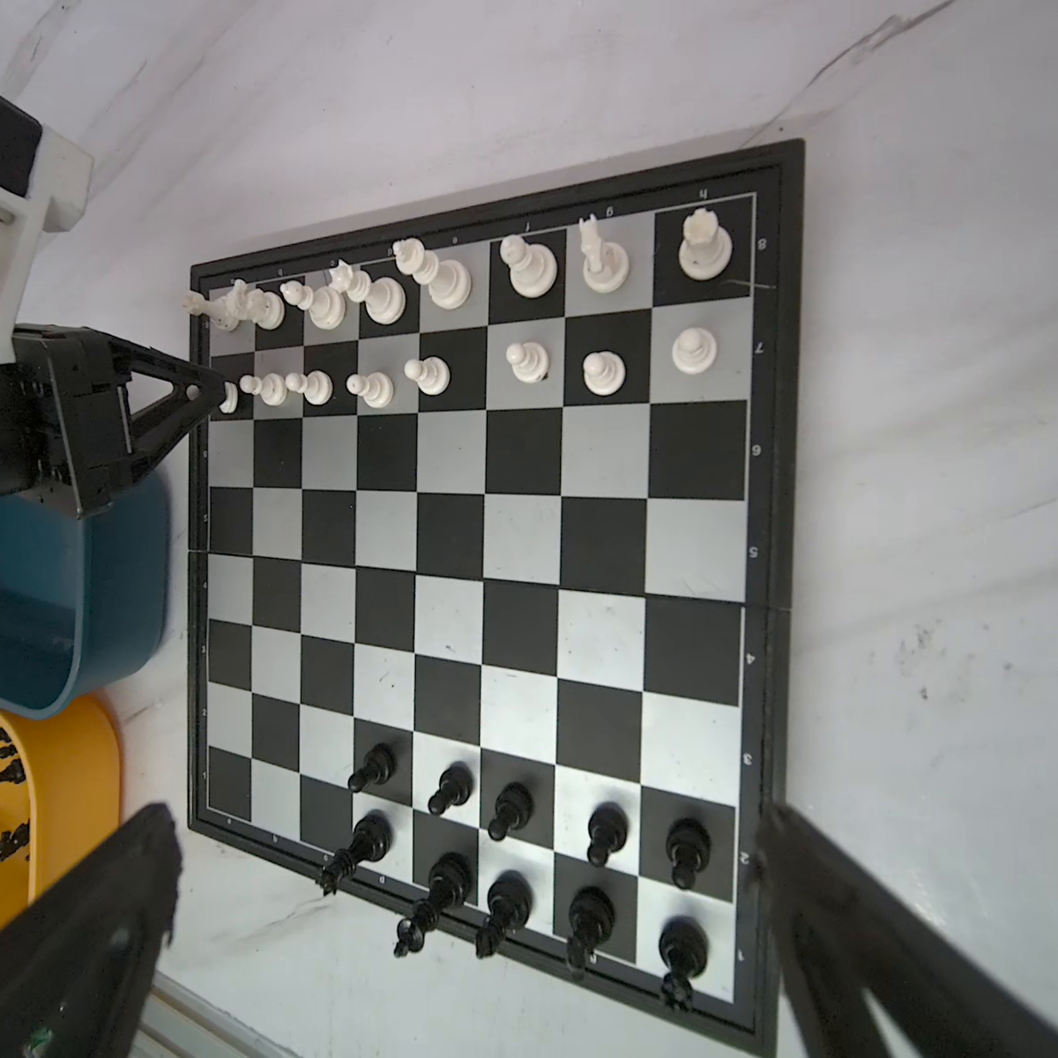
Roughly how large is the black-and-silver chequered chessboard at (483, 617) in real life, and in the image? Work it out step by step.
Actual size ≈ 31.0 cm
Edge pixels: (474, 930), (497, 202)
Size in the image = √((497 − 474)² + (930 − 202)²) = 728 px
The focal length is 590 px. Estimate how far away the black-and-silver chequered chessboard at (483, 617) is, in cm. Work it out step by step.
Depth = focal length × actual size / size in the image = 590 × 31.0 / 728 = 25.1 cm
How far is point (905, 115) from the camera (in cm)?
21.5
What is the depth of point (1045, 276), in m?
0.20
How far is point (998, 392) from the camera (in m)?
0.20
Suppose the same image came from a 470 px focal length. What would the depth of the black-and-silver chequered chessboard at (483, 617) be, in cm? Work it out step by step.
Depth = focal length × actual size / size in the image = 470 × 31.0 / 728 = 20.0 cm
